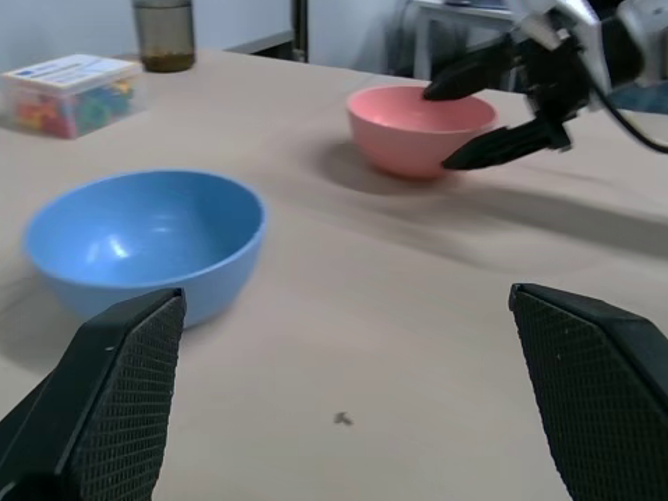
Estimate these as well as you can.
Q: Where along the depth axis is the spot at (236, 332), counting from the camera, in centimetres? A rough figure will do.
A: around 31 centimetres
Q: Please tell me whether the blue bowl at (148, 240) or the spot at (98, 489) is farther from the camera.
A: the blue bowl at (148, 240)
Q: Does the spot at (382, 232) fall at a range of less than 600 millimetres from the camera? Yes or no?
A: yes
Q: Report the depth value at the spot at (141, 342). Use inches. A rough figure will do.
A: around 3 inches
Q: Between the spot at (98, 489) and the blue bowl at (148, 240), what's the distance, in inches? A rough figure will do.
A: around 13 inches
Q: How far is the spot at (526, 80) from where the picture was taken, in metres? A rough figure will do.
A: around 0.40 metres
